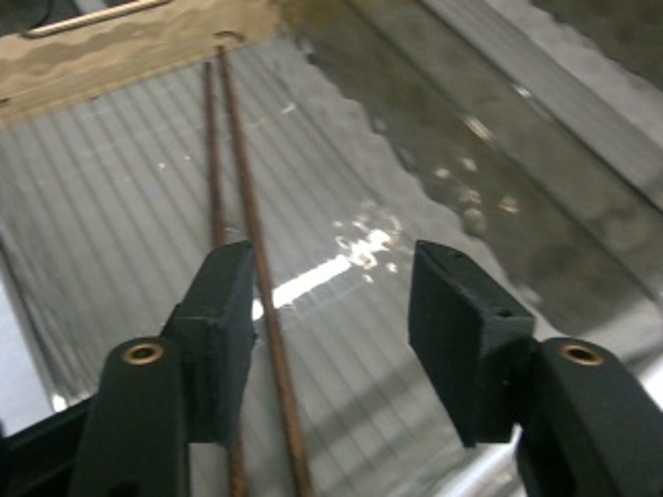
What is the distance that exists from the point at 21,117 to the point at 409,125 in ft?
0.647

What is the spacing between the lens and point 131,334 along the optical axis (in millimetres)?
179

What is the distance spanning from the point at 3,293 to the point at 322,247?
140 mm

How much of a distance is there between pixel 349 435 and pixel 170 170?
0.486ft

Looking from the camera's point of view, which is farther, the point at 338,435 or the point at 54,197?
the point at 54,197

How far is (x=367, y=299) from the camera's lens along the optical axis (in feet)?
0.675

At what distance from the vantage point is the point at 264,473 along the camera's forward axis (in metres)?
0.164

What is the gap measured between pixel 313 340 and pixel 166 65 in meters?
0.178

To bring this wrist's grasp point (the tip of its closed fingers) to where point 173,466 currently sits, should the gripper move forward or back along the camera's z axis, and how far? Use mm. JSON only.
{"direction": "back", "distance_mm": 66}

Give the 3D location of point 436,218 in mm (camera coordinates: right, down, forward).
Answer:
(50, -15, 224)

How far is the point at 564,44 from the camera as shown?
0.308m

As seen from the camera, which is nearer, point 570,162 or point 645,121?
point 570,162

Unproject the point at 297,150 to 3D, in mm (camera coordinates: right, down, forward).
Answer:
(-18, -52, 238)

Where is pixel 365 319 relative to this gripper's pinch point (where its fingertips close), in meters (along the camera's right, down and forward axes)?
(0.015, 0.024, 0.087)

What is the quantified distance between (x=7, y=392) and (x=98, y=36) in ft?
0.591

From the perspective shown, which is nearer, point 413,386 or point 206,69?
point 413,386

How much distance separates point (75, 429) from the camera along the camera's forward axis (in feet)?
0.204

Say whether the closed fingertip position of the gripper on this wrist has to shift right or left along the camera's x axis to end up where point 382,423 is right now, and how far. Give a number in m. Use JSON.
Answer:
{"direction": "right", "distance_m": 0.020}

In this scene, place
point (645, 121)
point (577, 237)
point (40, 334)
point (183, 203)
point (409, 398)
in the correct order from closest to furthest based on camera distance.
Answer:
1. point (40, 334)
2. point (577, 237)
3. point (409, 398)
4. point (183, 203)
5. point (645, 121)

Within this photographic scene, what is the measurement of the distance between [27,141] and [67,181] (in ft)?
0.108

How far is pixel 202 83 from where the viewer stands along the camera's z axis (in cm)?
24.8

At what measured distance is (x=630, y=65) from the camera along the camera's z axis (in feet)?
0.931

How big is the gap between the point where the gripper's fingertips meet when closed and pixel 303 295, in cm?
8.9

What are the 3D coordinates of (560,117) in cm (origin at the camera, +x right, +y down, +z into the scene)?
(14.0, -8.1, 28.9)

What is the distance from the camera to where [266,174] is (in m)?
0.227

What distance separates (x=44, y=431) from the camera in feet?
0.196

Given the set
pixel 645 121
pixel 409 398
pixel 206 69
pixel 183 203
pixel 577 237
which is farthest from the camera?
pixel 645 121
